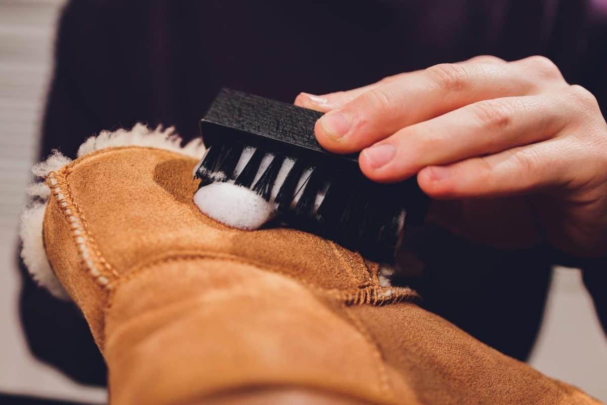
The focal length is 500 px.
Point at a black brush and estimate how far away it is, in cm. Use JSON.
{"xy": [304, 174], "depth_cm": 21.1}
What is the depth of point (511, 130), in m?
0.21
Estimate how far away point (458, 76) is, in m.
0.22
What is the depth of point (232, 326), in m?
0.13
